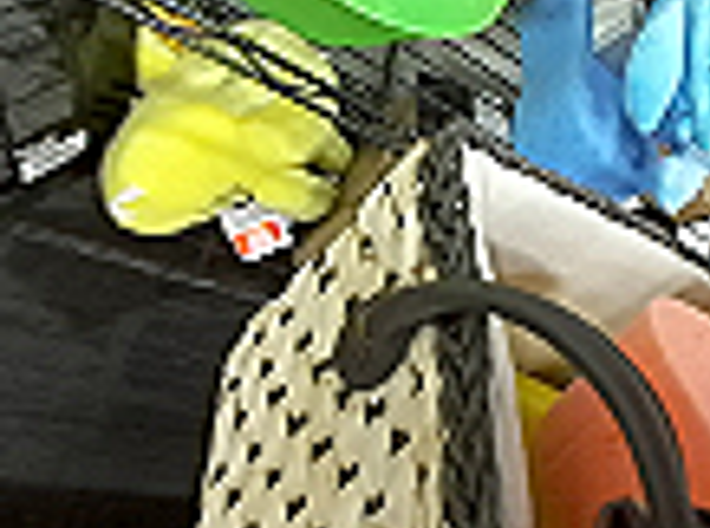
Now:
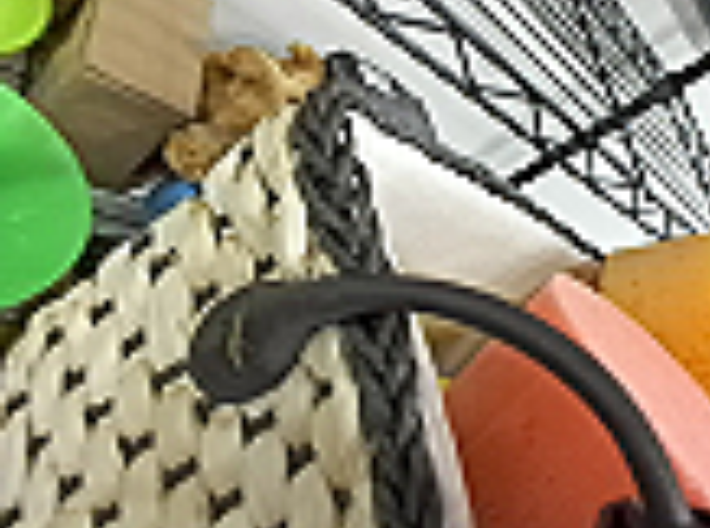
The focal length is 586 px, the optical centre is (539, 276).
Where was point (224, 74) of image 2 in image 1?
out of view
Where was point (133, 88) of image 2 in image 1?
out of view
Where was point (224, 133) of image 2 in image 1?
out of view
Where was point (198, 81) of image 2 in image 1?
out of view
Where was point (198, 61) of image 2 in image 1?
out of view
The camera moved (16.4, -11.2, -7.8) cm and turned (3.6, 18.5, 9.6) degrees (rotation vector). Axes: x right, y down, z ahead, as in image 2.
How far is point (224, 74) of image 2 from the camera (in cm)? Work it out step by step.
In image 1: out of view, so can't triangulate
Depth ≈ 52.7 cm
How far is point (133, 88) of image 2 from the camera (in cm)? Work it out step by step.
In image 1: out of view, so can't triangulate
Depth ≈ 45.6 cm
